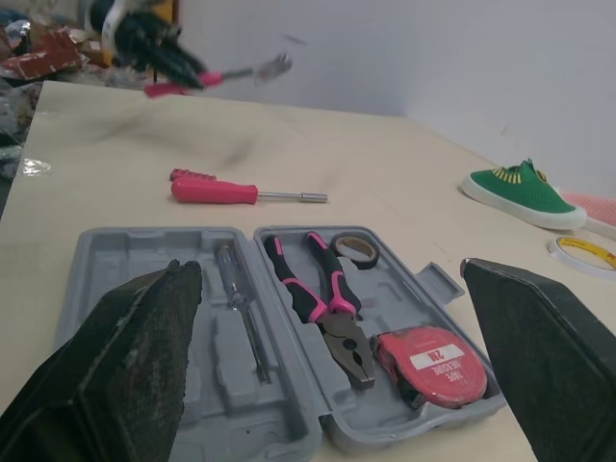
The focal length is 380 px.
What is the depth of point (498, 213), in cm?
55.2
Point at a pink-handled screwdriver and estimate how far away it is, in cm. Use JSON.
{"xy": [187, 190], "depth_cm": 37.5}
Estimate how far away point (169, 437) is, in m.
0.07
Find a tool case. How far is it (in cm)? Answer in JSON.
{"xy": [238, 418], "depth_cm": 18.6}
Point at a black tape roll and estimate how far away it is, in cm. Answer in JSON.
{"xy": [358, 243], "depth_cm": 35.3}
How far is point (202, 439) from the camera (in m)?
0.17
